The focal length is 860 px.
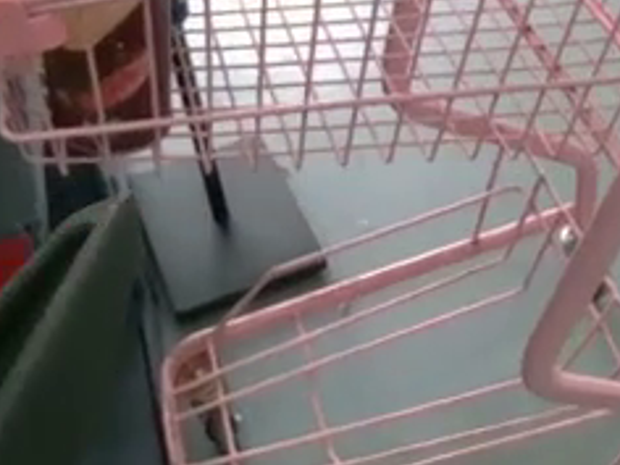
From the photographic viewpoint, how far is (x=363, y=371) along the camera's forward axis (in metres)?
1.087

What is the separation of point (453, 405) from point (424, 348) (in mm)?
98

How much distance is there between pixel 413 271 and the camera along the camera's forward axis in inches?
42.01

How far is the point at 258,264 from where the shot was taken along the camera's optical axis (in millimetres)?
1190

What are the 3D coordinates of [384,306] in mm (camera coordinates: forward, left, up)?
(1118, -100, -97)

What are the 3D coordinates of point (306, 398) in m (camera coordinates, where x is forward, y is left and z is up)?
(1.059, 0.003, -0.205)

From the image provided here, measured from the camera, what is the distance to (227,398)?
0.947 m

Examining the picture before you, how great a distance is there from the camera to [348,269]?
1.212m

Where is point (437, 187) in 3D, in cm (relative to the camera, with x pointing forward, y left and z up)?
(130.4, -19.6, 6.6)

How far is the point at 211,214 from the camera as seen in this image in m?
1.247

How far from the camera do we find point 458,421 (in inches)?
40.16

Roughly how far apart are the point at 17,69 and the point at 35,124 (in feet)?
0.105

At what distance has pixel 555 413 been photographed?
1.012 metres

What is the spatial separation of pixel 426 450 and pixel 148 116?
2.172 ft

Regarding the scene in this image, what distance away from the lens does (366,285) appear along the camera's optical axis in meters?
1.058
